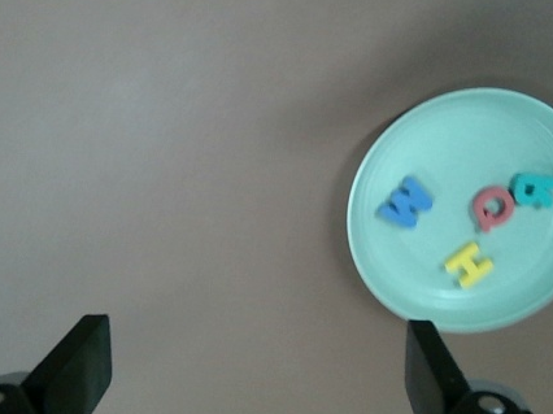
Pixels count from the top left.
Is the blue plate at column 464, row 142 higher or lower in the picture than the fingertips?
higher
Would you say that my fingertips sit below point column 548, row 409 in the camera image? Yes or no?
no
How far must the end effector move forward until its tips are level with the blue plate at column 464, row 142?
24.6 centimeters
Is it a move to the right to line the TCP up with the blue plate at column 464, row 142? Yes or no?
yes
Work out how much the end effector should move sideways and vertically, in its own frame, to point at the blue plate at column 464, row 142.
right: 14.9 centimeters and up: 5.1 centimeters
